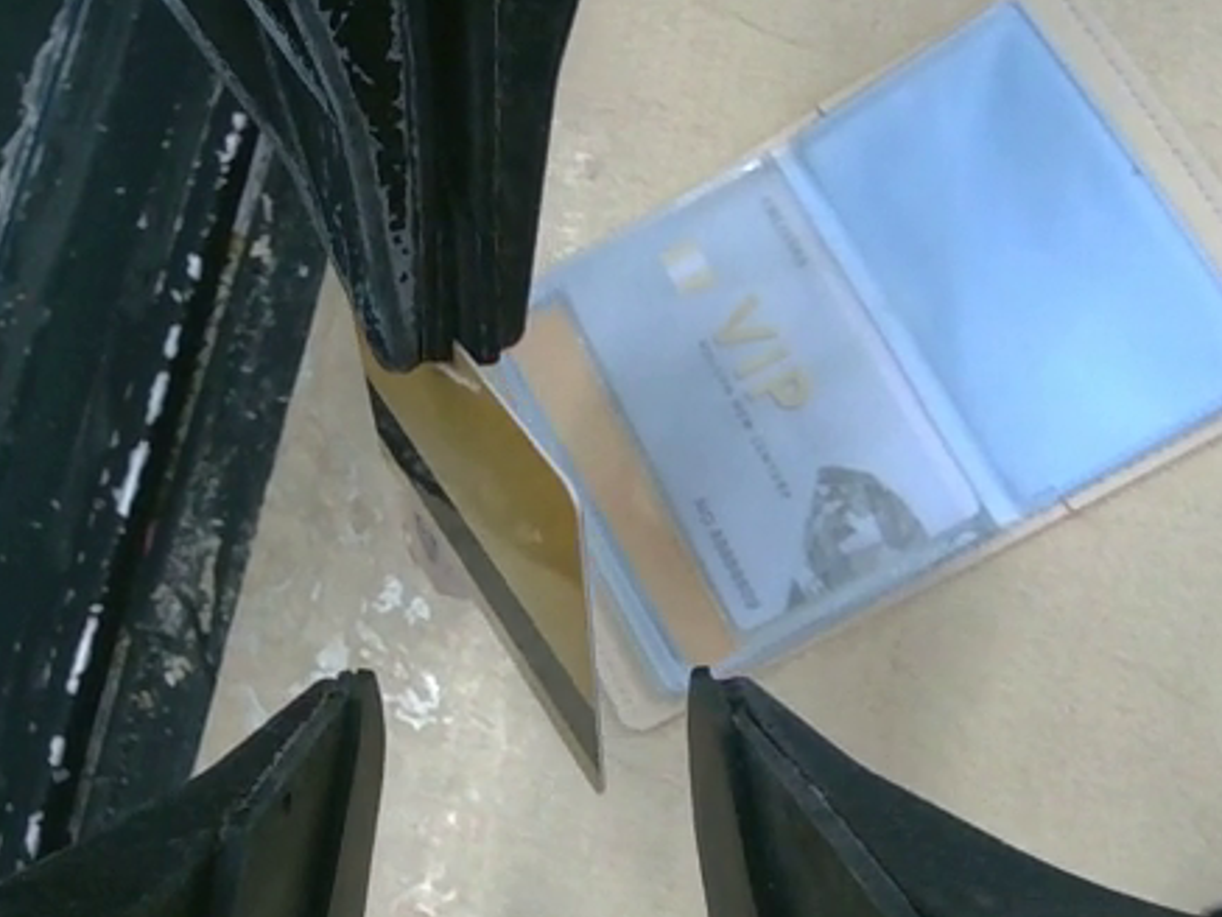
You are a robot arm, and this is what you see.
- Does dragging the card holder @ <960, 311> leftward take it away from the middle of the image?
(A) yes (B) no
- (B) no
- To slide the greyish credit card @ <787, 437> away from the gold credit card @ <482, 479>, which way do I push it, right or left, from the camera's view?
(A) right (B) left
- (A) right
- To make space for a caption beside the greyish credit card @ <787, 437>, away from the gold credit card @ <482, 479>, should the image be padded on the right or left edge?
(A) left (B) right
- (B) right
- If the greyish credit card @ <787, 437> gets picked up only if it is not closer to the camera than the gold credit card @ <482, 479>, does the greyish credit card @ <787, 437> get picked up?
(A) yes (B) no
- (A) yes
